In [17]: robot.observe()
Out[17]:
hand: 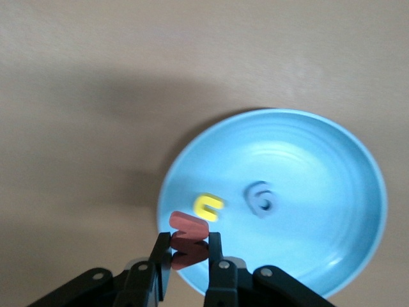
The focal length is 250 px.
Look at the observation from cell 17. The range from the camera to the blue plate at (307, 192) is 232 mm.
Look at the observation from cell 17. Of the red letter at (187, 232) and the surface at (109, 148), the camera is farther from the surface at (109, 148).
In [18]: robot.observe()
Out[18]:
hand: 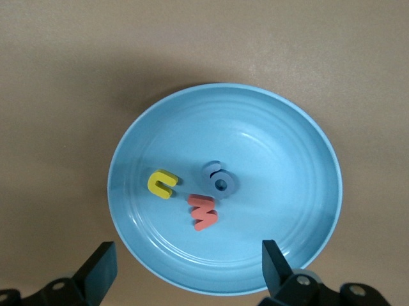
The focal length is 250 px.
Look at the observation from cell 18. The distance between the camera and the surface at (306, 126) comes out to 194 mm.
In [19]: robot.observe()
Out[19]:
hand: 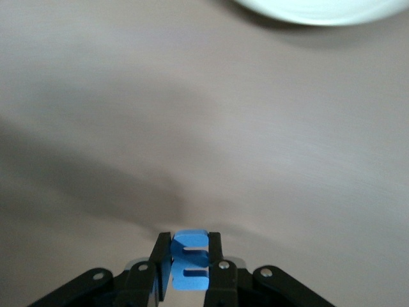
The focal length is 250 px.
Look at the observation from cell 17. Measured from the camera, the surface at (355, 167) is 217 mm away.
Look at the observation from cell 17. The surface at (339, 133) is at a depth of 200 mm.
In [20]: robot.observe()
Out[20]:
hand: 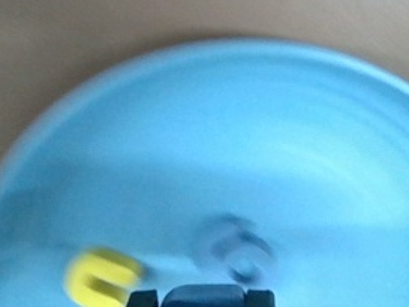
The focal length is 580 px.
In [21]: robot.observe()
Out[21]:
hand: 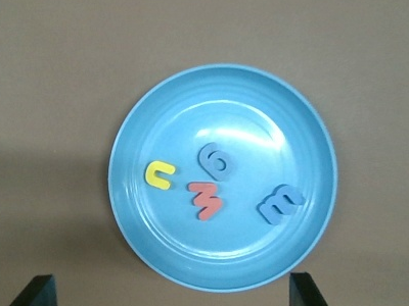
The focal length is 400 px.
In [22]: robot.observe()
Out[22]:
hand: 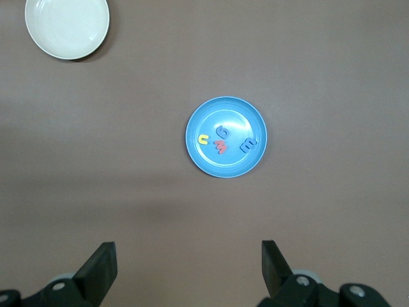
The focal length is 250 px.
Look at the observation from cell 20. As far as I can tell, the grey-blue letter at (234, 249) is 215 mm from the camera.
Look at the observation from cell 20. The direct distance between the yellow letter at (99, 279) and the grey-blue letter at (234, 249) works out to 52 mm.
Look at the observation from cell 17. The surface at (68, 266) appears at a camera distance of 260 mm.
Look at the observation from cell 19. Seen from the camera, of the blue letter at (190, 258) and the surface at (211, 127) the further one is the surface at (211, 127).
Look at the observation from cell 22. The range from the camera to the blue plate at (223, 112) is 616 mm.
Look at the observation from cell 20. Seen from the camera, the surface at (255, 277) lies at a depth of 221 mm.
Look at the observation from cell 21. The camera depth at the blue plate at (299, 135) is 361 mm.
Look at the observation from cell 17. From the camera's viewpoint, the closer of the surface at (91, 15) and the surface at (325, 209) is the surface at (91, 15).
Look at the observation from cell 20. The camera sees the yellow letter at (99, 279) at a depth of 224 mm.
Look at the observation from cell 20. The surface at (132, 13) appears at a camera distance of 197 mm.
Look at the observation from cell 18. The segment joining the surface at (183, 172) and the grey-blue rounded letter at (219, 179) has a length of 33 mm.
